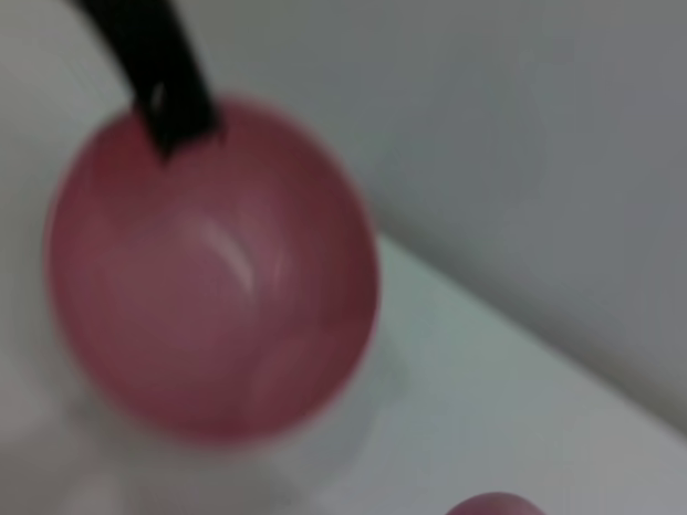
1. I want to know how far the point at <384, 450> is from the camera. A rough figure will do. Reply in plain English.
From the lens, the point at <384, 450> is about 15 inches away.
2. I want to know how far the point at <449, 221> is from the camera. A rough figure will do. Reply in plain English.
From the lens, the point at <449, 221> is about 20 inches away.
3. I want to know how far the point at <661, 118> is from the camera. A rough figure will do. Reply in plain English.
From the lens, the point at <661, 118> is about 15 inches away.
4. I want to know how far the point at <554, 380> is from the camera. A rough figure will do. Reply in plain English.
From the lens, the point at <554, 380> is about 19 inches away.
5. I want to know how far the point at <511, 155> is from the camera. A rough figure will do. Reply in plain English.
From the lens, the point at <511, 155> is about 18 inches away.
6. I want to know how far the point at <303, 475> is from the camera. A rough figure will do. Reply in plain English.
From the lens, the point at <303, 475> is about 14 inches away.
